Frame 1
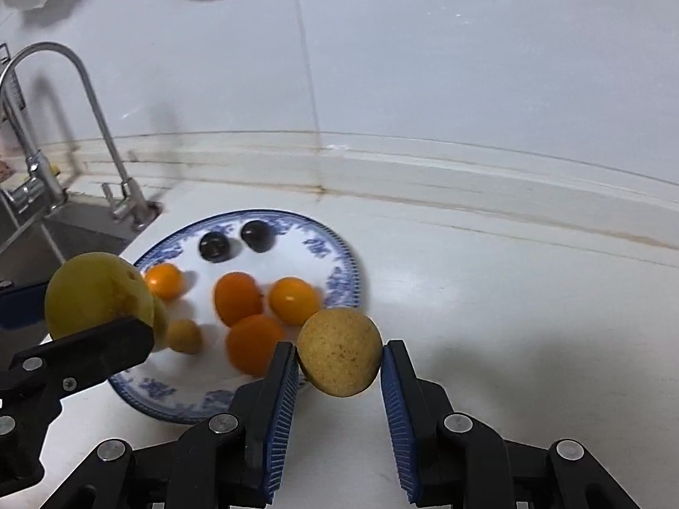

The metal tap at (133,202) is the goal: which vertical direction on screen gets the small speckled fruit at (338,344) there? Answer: up
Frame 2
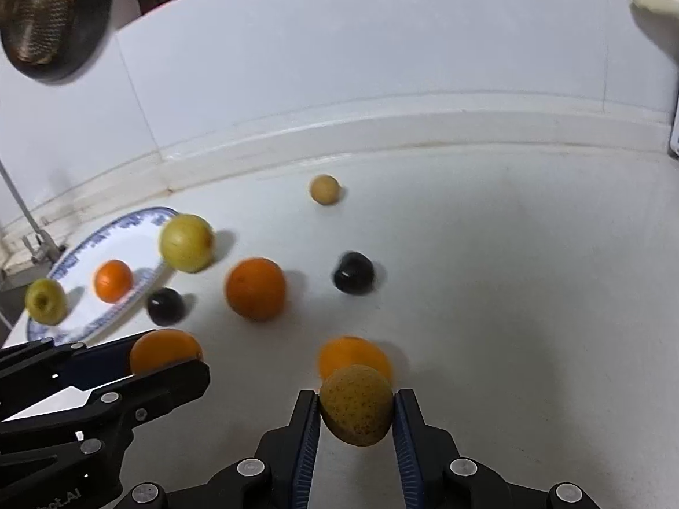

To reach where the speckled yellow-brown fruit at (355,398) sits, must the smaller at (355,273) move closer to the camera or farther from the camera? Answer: closer
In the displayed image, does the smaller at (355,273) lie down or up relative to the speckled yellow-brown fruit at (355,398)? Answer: up
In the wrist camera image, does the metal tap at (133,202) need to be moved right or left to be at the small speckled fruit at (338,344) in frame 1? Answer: right
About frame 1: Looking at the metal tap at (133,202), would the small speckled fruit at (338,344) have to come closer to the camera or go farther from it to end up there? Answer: farther
